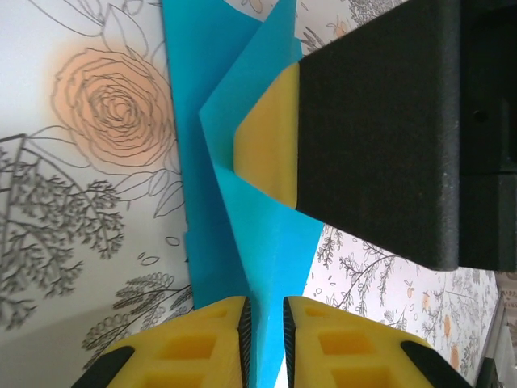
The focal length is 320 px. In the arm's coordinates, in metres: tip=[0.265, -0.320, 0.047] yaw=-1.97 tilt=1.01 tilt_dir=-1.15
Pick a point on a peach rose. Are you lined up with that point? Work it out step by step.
Peach rose: pixel (111, 101)
Going straight down, the gripper lands at: (208, 302)
Gap right in the picture ~ -0.039 m
Gap up in the picture ~ 0.065 m
Picture right, in the arm's axes = (cos(yaw), sin(yaw)) = (cos(-1.97), sin(-1.97)) = (-0.389, -0.921)
Picture up, in the arm's axes = (-sin(yaw), cos(yaw)) = (0.921, -0.389)
Move = gap right * picture right + gap up * picture up = -0.039 * (-0.389, -0.921) + 0.065 * (0.921, -0.389) = (0.075, 0.011) m
Target = tip + move = (0.265, -0.320) + (0.075, 0.011) = (0.340, -0.309) m
Length of the move = sqrt(0.075**2 + 0.011**2) = 0.076 m
Lined up (within 0.02 m)? 0.076 >= 0.02, so no
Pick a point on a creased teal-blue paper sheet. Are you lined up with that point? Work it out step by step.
Creased teal-blue paper sheet: pixel (257, 255)
Going straight down, the gripper lands at: (208, 302)
Gap right in the picture ~ 0.011 m
Gap up in the picture ~ 0.017 m
Picture right, in the arm's axes = (cos(yaw), sin(yaw)) = (cos(-1.97), sin(-1.97)) = (-0.389, -0.921)
Picture up, in the arm's axes = (-sin(yaw), cos(yaw)) = (0.921, -0.389)
Move = gap right * picture right + gap up * picture up = 0.011 * (-0.389, -0.921) + 0.017 * (0.921, -0.389) = (0.011, -0.017) m
Target = tip + move = (0.265, -0.320) + (0.011, -0.017) = (0.276, -0.337) m
Length of the move = sqrt(0.011**2 + (-0.017)**2) = 0.02025 m
Lined up (within 0.02 m)? 0.02025 >= 0.02, so no
